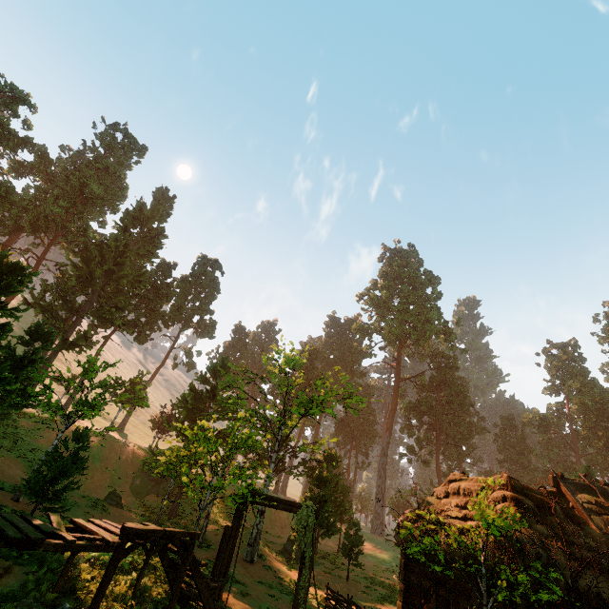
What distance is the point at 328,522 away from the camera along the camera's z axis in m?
22.0

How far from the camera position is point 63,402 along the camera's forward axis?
41750 millimetres

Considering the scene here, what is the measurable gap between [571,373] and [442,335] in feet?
66.5

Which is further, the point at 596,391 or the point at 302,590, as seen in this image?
the point at 596,391

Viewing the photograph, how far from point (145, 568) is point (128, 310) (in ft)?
131

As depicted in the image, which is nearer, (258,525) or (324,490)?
(258,525)

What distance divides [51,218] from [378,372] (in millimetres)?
69802

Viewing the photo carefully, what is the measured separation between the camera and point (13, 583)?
7.23 m

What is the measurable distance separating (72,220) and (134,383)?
68.0 feet

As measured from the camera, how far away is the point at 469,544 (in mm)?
11000

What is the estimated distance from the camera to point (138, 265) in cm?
4188

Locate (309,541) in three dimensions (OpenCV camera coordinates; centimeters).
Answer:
(22, 979, 1256)

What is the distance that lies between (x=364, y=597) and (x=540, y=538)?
13349 millimetres

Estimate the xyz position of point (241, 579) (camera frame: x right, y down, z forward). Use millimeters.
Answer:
(-2841, 12369, 13672)

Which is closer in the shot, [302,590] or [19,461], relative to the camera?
[302,590]

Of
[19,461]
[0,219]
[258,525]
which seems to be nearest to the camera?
[258,525]

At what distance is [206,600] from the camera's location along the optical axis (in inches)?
320

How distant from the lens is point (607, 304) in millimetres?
54875

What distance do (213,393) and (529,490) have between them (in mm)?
24413

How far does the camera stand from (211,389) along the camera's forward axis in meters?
29.0

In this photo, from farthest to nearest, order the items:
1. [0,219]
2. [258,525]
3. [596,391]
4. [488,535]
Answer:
[596,391] > [0,219] > [258,525] > [488,535]

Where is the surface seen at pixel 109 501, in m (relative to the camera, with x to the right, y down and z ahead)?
(-13.43, 13.63, 21.02)

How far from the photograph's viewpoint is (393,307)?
56125mm
